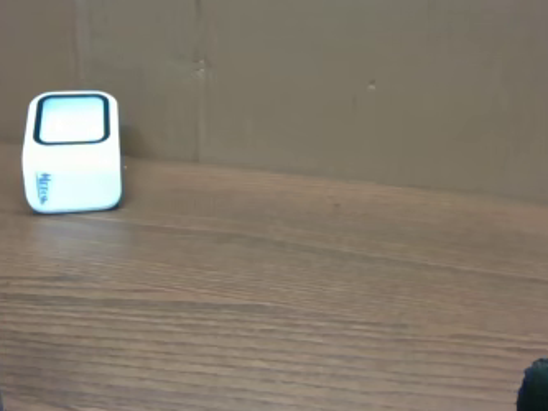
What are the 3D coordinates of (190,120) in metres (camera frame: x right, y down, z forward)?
(-0.100, -0.101, 0.629)

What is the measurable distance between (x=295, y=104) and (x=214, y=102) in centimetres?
9.4

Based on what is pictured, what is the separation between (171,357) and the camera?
35.6 centimetres

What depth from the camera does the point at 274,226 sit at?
0.522 meters

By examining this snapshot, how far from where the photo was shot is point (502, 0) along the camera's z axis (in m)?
0.518

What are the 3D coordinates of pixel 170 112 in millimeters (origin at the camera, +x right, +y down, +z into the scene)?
(-123, -110, 628)

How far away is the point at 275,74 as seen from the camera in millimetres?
588

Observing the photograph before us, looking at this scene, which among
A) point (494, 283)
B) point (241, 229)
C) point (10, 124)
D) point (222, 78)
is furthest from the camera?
point (10, 124)

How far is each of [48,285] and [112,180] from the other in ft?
0.438

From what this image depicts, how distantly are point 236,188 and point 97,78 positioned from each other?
0.214m

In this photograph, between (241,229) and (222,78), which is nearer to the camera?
(241,229)

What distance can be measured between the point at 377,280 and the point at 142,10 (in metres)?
0.385

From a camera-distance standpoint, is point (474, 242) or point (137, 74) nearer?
point (474, 242)

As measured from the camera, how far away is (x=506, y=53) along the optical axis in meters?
0.539

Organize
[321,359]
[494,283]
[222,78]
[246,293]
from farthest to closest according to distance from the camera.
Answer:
[222,78] > [494,283] > [246,293] > [321,359]

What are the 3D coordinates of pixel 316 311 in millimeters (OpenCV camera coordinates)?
(32, 80, 408)

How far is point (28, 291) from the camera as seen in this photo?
1.334 feet

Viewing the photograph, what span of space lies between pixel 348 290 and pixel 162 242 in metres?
0.171

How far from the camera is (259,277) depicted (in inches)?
17.45

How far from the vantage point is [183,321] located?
38.9cm

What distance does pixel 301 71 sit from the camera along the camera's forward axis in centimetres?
58.2

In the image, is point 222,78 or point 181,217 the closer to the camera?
point 181,217

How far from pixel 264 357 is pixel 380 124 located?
12.88 inches
